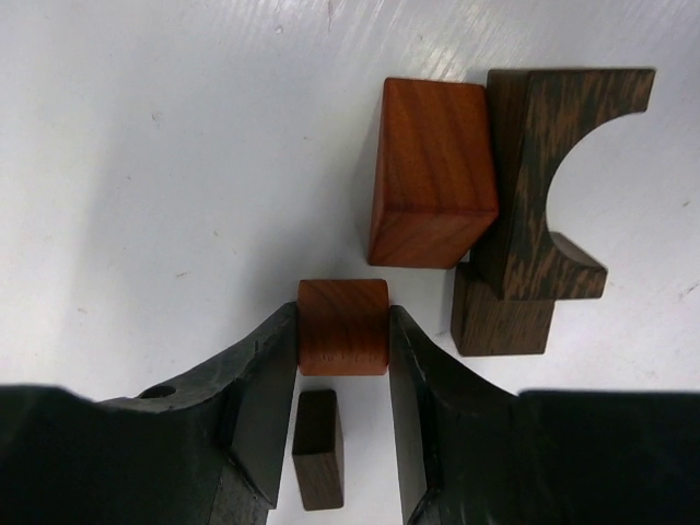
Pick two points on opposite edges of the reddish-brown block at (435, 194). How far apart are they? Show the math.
Physical span ~ 5.5 cm
Endpoints: (430, 267), (444, 82)
Span in the image = sqrt((444 - 430)**2 + (267 - 82)**2) = 186 px
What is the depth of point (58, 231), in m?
0.136
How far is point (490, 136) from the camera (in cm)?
11.5
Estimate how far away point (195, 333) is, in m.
0.153
